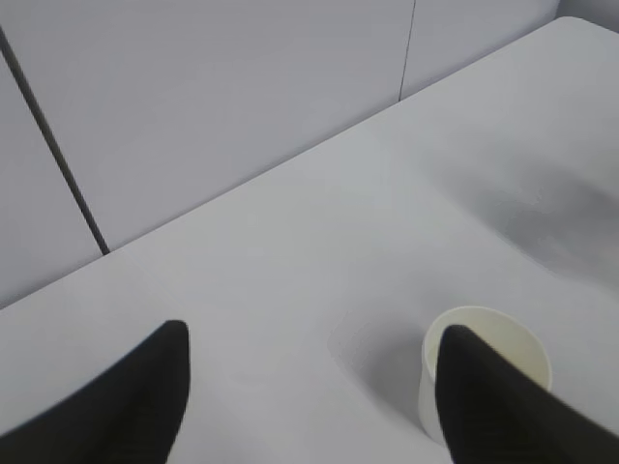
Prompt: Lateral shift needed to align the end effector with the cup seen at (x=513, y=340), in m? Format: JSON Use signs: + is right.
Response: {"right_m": 0.126}

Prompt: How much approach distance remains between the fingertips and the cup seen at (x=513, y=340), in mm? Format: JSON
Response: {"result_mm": 157}

